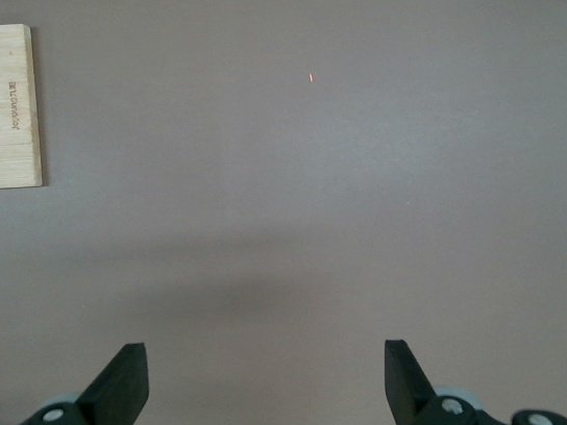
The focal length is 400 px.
When the spot at (x=461, y=321) and the spot at (x=531, y=424) are compared by distance to the camera, the closer is the spot at (x=531, y=424).
From the viewpoint of this photo, the spot at (x=145, y=191) is 24 inches away.
The depth at the spot at (x=303, y=420) is 24 inches.
The spot at (x=428, y=372) sits 23 inches from the camera.
Seen from the camera, the spot at (x=532, y=257) lies at a depth of 22 inches.
The distance from the camera to the spot at (x=270, y=145) is 23 inches.
